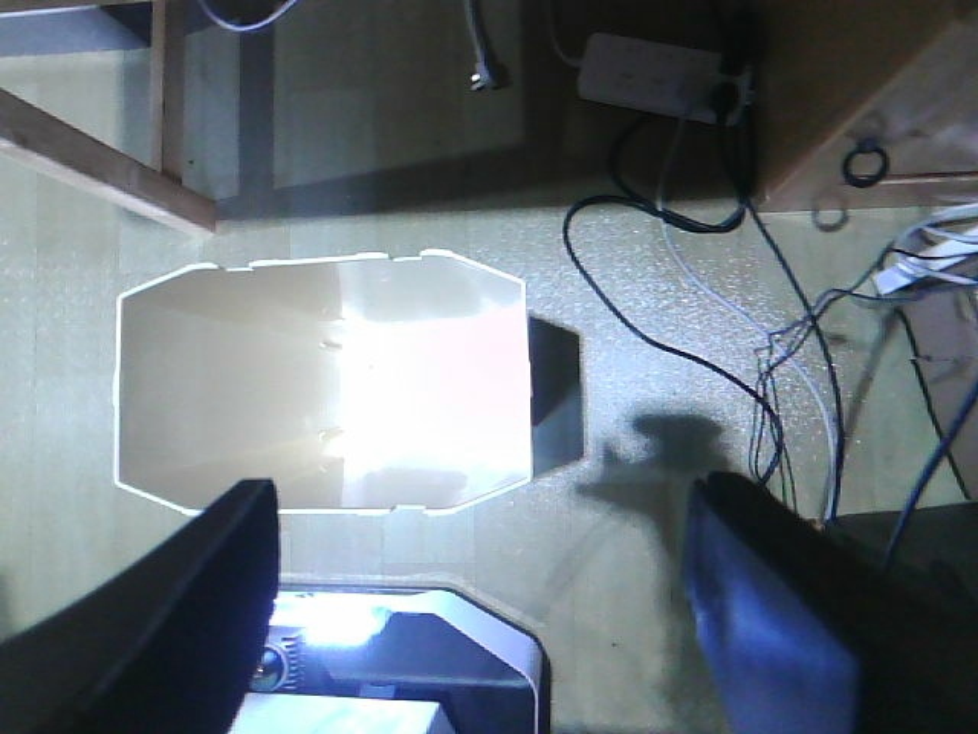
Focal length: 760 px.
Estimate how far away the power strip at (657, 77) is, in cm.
93.2
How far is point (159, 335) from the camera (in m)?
0.59
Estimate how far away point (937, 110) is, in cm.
61.2
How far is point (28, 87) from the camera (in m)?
1.11
